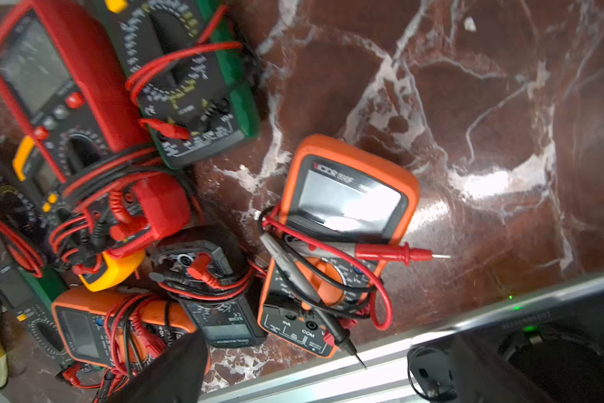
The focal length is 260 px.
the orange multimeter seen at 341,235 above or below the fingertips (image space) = above
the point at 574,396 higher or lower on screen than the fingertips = lower
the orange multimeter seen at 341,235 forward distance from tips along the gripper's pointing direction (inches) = 3.2
